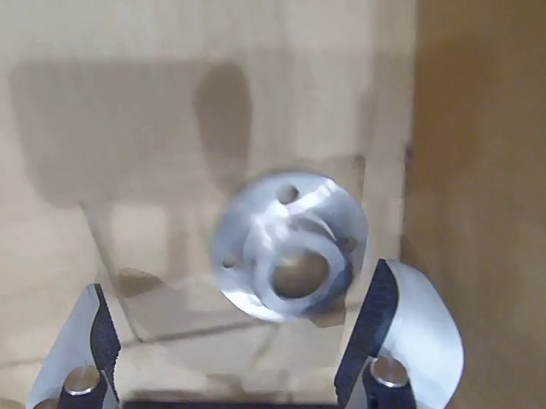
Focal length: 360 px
the round metal flange @ (289, 240) est. width (metres) = 0.055
